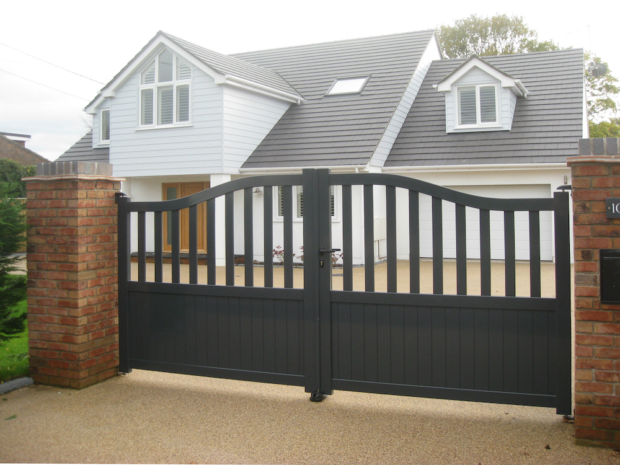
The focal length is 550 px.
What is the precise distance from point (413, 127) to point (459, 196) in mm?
12267

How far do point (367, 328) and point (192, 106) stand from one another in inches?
458

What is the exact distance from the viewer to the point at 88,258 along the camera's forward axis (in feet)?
15.4

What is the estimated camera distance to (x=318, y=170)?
4.26 meters

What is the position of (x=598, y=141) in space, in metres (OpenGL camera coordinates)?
(1.84, 0.58, -3.49)

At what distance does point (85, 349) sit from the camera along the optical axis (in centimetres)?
464

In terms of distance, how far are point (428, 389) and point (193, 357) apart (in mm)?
1962

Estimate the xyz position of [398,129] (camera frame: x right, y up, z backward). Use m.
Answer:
(2.53, 2.96, -15.68)

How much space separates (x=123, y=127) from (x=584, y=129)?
1305 centimetres

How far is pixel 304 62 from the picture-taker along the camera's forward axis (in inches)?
736

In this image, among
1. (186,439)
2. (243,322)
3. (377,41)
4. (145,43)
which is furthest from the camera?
(377,41)

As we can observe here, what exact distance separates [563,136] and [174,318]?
12192 millimetres

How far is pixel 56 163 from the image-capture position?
4645 mm

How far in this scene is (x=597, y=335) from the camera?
3467 millimetres

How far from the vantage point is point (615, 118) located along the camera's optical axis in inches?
1176

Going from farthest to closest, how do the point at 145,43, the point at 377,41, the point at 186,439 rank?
1. the point at 377,41
2. the point at 145,43
3. the point at 186,439

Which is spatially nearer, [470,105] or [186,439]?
[186,439]

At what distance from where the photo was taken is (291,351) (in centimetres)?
435

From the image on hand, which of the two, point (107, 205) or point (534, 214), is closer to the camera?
point (534, 214)

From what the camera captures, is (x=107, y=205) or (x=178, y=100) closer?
(x=107, y=205)

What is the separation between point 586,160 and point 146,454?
3320 mm

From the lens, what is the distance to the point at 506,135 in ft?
47.5

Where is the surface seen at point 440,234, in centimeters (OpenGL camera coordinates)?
(96, -2, -404)
